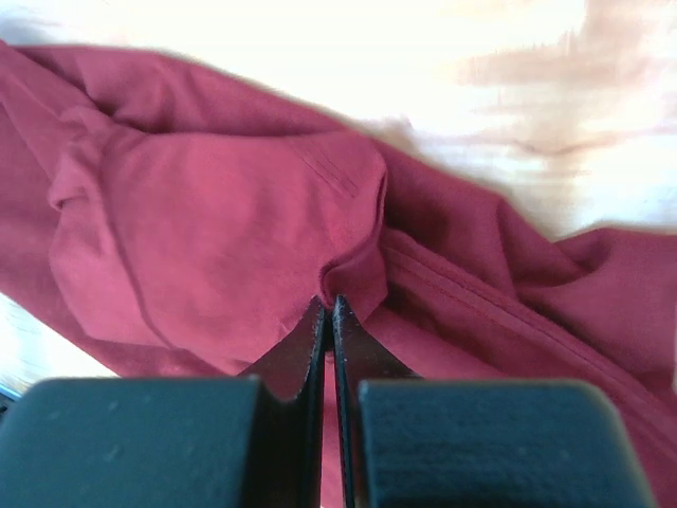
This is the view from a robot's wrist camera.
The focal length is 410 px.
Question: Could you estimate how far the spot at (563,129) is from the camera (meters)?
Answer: roughly 0.149 meters

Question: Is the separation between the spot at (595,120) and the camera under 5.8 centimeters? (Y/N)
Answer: N

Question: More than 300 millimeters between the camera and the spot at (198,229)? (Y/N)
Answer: N

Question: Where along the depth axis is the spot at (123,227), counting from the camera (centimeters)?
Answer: roughly 20.7 centimeters

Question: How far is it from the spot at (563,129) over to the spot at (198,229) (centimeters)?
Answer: roughly 15.9 centimeters

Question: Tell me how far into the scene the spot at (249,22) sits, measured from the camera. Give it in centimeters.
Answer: roughly 20.8 centimeters

